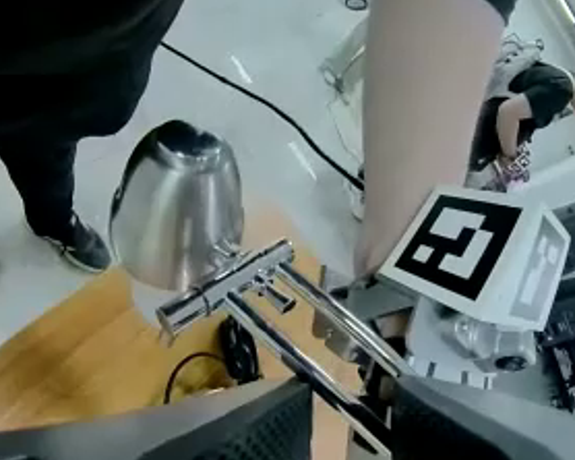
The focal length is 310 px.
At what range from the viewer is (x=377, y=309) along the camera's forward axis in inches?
6.46

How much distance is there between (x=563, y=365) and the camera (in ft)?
9.266

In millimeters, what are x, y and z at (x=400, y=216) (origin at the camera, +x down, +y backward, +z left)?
(-9, -188, -71)

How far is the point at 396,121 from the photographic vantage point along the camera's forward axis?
0.619ft

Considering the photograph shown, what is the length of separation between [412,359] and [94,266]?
3.451 ft

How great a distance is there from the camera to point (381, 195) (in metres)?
0.201

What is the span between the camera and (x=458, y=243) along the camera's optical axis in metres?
0.142

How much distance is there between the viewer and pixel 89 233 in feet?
3.106

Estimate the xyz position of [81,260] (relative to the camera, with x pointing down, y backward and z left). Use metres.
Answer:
(0.089, -0.914, 0.637)

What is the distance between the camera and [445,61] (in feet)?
0.547

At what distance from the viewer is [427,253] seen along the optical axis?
15.2 centimetres

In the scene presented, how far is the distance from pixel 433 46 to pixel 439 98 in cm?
3.4

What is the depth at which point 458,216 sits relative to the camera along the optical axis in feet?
0.496

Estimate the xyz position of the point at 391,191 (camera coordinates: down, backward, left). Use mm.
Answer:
(-26, -195, -68)
